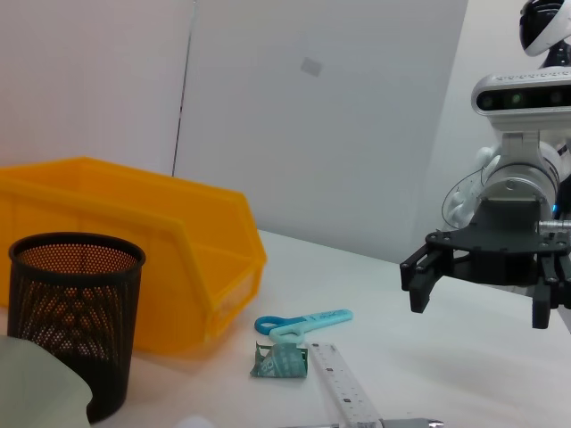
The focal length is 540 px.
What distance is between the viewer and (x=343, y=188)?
845 mm

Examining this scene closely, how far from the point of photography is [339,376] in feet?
1.465

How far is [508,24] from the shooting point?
223.5 cm

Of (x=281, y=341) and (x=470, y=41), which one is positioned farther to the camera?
(x=470, y=41)

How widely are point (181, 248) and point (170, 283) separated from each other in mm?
32

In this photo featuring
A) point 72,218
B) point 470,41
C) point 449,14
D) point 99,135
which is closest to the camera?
point 72,218

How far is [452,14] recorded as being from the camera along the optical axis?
76.8 centimetres

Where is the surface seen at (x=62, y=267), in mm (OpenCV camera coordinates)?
(-152, 36, 384)

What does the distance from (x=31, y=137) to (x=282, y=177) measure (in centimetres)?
39.5

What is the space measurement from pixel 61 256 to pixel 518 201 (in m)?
0.381

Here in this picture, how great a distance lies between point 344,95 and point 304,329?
0.419m

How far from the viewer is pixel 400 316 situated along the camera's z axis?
1.978 ft

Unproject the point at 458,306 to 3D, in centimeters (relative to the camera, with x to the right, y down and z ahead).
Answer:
(21.8, 11.0, 66.8)

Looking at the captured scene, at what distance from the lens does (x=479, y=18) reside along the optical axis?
89.50 inches

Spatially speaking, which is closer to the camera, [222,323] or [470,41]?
[222,323]

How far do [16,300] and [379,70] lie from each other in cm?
62.0

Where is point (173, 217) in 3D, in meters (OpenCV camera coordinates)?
(-0.104, 0.001, 0.534)

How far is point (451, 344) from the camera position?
1.819 feet

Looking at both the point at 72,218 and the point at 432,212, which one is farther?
the point at 432,212

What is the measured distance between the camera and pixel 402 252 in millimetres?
856

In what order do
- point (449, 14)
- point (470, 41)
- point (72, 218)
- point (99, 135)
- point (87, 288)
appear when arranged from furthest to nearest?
point (470, 41), point (449, 14), point (99, 135), point (72, 218), point (87, 288)

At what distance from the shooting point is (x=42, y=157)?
581 mm

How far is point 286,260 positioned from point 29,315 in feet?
1.408
